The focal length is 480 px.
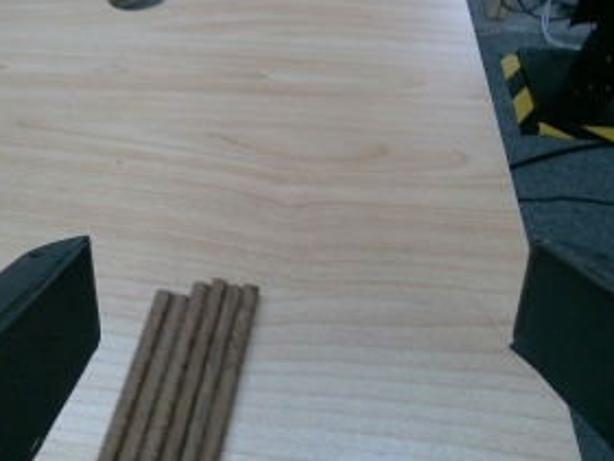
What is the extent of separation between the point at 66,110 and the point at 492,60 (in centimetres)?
134.4

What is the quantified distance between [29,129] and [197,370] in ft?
0.608

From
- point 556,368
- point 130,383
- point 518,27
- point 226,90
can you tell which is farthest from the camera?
point 518,27

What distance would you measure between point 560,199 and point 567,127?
228 millimetres

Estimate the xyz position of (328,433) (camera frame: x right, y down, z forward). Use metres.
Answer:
(0.008, 0.074, 0.174)

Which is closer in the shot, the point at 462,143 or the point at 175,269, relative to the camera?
the point at 175,269

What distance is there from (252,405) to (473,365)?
87 mm

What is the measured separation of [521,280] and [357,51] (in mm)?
185

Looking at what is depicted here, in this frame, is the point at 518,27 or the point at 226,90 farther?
the point at 518,27

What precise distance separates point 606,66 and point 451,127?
3.754 feet

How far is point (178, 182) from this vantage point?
24.3 cm

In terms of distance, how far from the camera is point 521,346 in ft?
0.323

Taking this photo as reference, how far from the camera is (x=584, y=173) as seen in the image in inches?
43.45

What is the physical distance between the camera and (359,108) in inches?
11.18

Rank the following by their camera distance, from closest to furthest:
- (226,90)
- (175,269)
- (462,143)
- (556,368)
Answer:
1. (556,368)
2. (175,269)
3. (462,143)
4. (226,90)

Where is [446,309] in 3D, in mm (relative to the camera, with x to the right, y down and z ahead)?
(58, 33, 206)

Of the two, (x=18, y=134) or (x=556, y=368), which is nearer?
(x=556, y=368)

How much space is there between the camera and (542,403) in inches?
7.28

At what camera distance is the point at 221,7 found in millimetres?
350

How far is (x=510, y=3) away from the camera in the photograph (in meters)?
1.425

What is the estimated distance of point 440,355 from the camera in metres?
0.194

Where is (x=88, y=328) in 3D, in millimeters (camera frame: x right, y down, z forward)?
(-42, 19, 87)

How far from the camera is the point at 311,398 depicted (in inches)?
7.11
